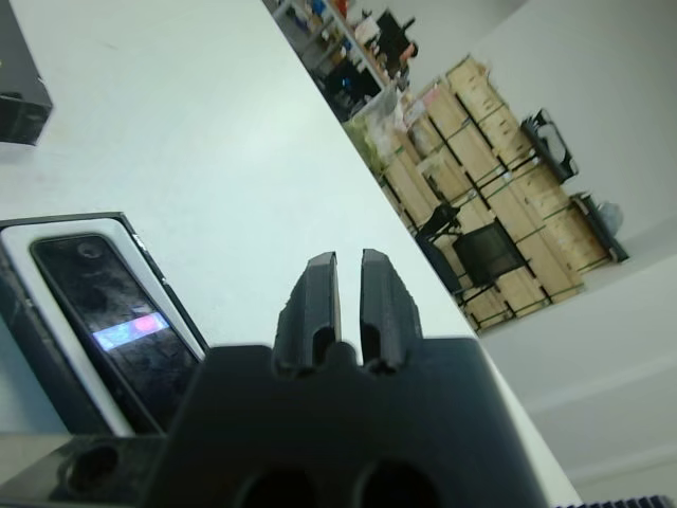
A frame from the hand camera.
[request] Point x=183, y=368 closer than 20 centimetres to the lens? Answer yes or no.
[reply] yes
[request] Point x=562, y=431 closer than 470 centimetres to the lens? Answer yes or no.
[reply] yes
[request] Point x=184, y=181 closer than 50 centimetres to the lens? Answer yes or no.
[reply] yes
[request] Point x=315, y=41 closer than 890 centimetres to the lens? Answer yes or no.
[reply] yes
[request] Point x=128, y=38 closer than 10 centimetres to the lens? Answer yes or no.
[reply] no
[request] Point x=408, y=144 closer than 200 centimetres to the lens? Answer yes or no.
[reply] no
